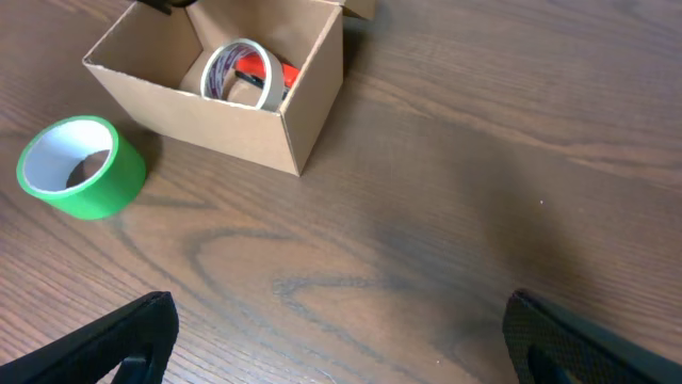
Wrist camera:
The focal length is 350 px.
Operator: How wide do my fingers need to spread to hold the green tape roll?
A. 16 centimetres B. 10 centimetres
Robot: B
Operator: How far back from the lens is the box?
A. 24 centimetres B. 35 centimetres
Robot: B
